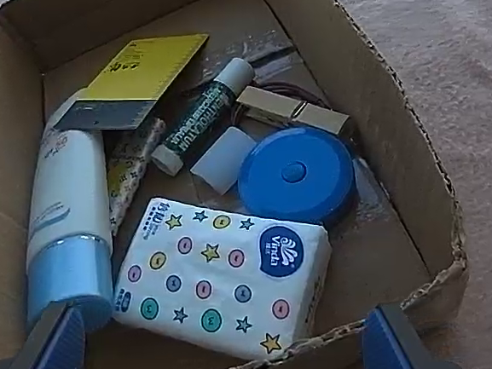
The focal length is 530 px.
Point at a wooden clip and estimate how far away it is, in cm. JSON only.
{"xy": [296, 112], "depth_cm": 24.0}
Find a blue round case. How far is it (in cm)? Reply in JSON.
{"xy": [296, 176], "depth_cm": 21.7}
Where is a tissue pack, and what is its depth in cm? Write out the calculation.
Location: (223, 274)
Edges: (208, 348), (232, 213)
Span in pixels = √((232 − 208)² + (348 − 213)²) = 137 px
True span ≈ 5.2 cm
Depth = focal length × true span ÷ span in pixels = 530 × 5.2 ÷ 137 = 20.1 cm
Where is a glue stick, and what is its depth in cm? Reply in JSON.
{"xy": [206, 117], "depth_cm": 25.8}
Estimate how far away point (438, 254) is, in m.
0.176
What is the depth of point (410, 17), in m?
0.276
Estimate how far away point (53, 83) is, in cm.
33.0
